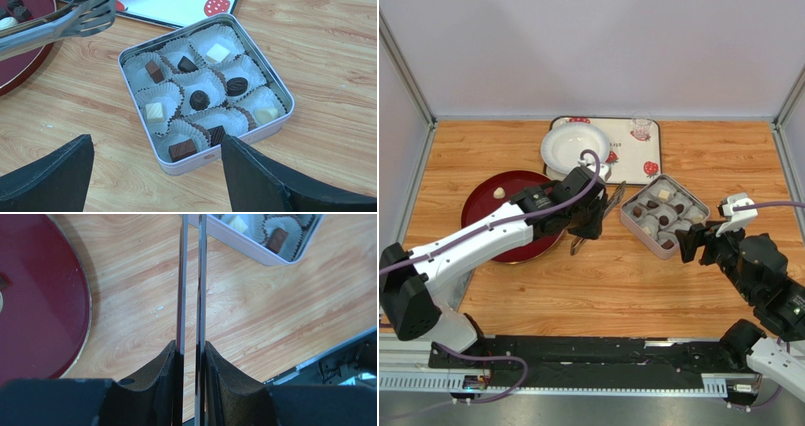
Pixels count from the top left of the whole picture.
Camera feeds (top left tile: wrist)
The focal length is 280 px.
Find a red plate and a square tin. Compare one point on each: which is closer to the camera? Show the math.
Red plate: pixel (8, 75), depth ≈ 47.0 cm
Square tin: pixel (170, 35), depth ≈ 40.8 cm
Depths: 40.8 < 47.0
Answer: square tin
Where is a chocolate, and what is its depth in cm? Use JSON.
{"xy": [200, 99], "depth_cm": 38.6}
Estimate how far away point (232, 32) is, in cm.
42.4
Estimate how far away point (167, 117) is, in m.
0.389
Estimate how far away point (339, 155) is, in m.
0.360
